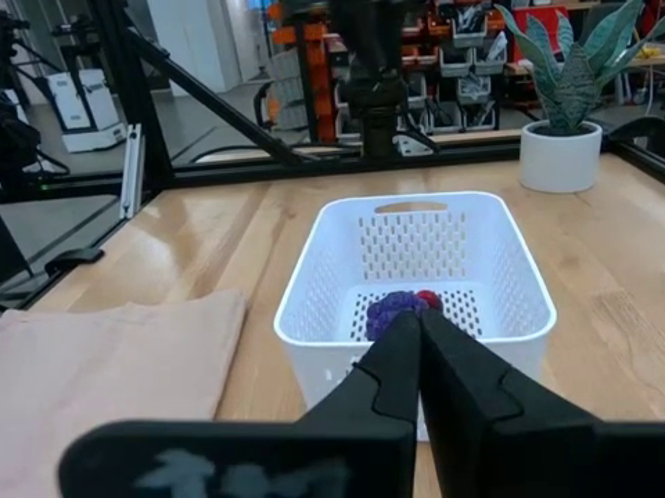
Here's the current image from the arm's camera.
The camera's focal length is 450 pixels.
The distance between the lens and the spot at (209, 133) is 4.61 metres.
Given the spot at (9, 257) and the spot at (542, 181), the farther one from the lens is the spot at (9, 257).
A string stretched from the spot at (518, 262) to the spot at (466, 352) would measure 0.24 metres.
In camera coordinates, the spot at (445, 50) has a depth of 2.29 metres.
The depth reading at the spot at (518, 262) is 0.29 metres.
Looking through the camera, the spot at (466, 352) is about 0.08 metres away.
